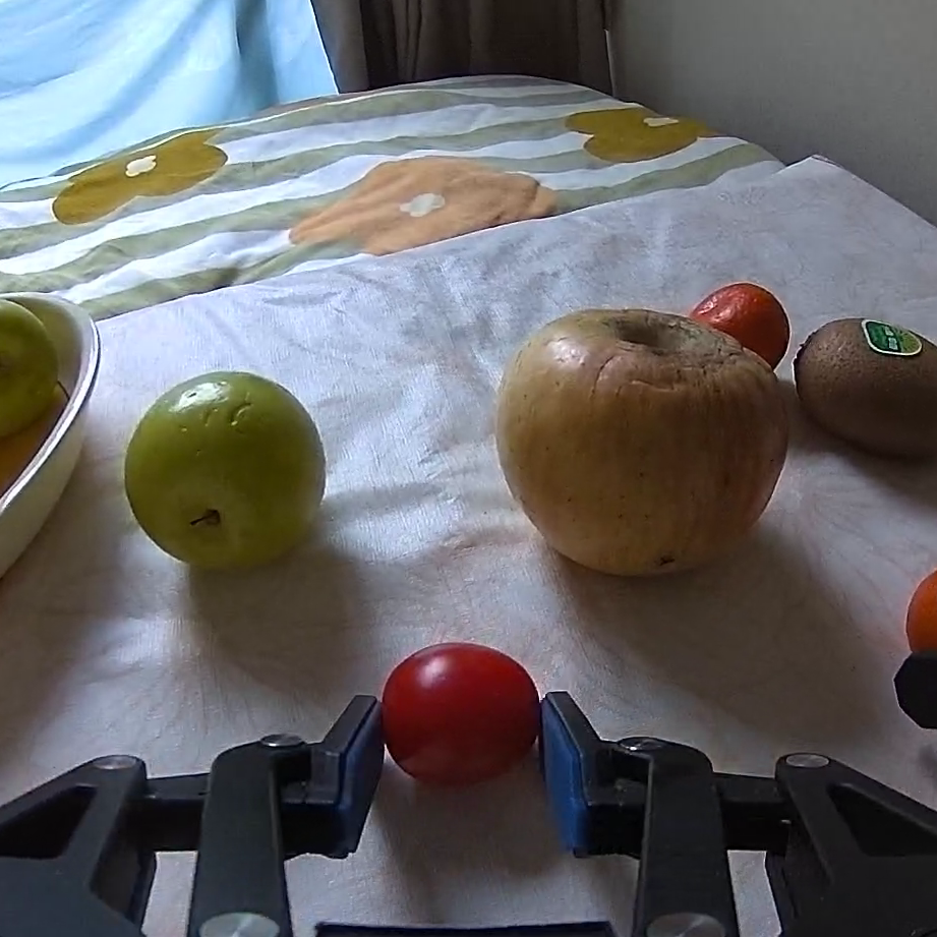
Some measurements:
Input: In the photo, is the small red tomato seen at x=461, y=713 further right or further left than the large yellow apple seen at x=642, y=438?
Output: Left.
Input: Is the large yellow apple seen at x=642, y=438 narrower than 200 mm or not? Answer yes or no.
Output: Yes.
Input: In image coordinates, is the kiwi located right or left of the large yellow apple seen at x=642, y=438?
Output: Right.
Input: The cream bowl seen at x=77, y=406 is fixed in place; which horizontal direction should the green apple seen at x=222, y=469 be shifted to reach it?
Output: Left.
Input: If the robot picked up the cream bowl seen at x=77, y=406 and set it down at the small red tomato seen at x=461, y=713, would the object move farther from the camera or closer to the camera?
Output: Closer.
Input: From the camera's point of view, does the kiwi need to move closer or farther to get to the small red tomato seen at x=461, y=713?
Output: Closer.
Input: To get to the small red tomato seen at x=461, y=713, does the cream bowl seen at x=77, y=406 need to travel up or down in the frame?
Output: Down.
